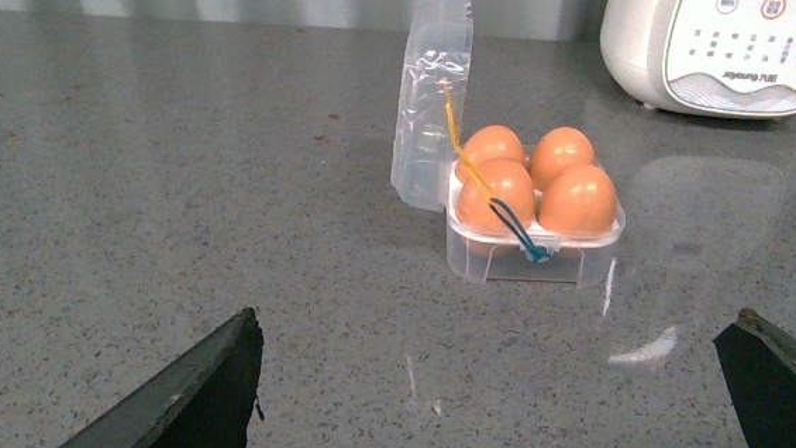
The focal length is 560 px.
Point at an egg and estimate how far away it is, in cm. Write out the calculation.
Position in the image: (579, 199)
Endpoints: (541, 200), (616, 200)
Apparent size = 616 - 541 = 75 px
Physical size ≈ 4.0 cm
Depth = focal length × physical size / apparent size = 560 × 4.0 / 75 = 29.9 cm
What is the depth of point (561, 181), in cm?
30.9
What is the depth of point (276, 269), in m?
0.318
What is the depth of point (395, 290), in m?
0.307
